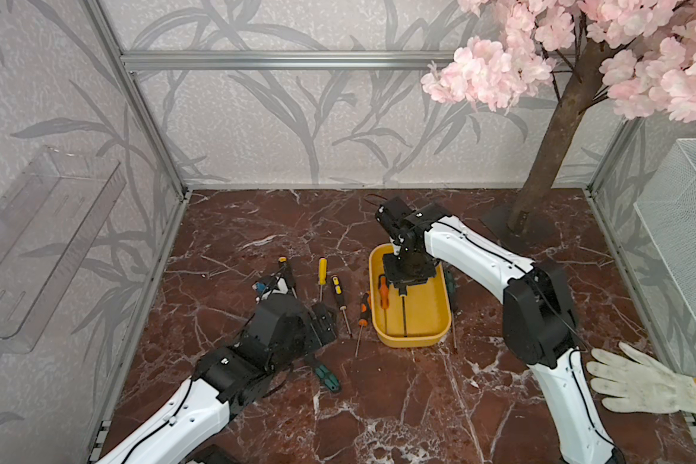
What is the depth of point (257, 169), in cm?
122.4
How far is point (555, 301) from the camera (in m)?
0.601
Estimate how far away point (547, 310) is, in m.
0.616
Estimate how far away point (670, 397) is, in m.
0.857
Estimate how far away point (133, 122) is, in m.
1.048
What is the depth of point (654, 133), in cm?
103.5
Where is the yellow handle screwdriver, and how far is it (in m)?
(322, 266), 1.045 m
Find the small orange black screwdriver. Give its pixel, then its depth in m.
(365, 300), 0.982 m
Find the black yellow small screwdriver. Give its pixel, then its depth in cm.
(338, 287), 100.2 cm
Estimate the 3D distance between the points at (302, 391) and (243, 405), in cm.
31.5
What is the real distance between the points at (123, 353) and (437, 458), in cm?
70.8
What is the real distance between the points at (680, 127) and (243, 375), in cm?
101.2
